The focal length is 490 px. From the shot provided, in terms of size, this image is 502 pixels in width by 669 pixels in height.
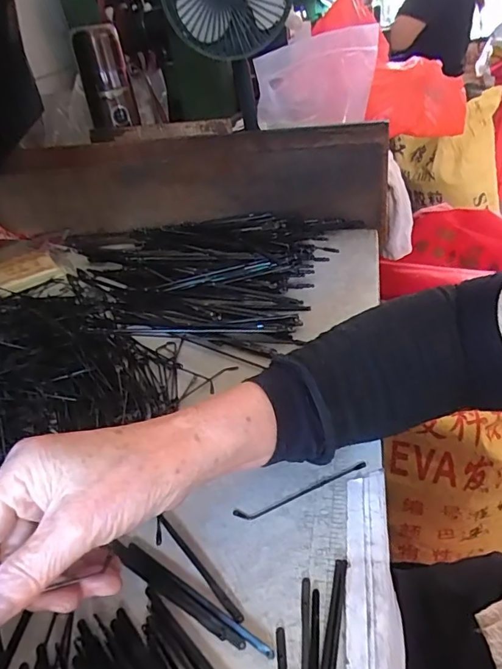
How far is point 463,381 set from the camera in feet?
1.02

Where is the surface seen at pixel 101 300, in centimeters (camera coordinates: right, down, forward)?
(-15.5, -3.6, 50.6)

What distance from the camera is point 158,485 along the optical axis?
8.80 inches

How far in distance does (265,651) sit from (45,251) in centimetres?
50.7

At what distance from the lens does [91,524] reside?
211 mm

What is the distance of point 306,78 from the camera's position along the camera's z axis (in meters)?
0.56

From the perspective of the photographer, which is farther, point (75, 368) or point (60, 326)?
point (60, 326)

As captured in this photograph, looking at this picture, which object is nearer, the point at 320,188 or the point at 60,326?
the point at 60,326

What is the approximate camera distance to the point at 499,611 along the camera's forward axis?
326 millimetres

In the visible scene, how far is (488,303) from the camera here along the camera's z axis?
30.6 centimetres

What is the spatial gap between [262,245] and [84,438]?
339mm

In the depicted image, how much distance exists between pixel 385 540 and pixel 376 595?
0.104 feet

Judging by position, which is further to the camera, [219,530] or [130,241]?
[130,241]

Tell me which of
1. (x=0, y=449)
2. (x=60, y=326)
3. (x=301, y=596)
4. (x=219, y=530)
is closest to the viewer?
(x=301, y=596)

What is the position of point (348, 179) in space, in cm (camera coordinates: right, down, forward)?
(11.3, -18.1, 56.8)

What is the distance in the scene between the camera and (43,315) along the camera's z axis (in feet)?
1.58

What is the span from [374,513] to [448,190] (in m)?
1.42

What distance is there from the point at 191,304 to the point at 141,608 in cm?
27.7

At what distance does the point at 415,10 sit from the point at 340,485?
2120mm

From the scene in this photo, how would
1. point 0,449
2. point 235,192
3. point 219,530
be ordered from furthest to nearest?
1. point 235,192
2. point 0,449
3. point 219,530

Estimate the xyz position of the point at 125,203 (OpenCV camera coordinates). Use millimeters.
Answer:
(-162, -169, 628)

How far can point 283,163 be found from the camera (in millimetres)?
573

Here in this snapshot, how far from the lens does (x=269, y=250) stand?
0.51 meters
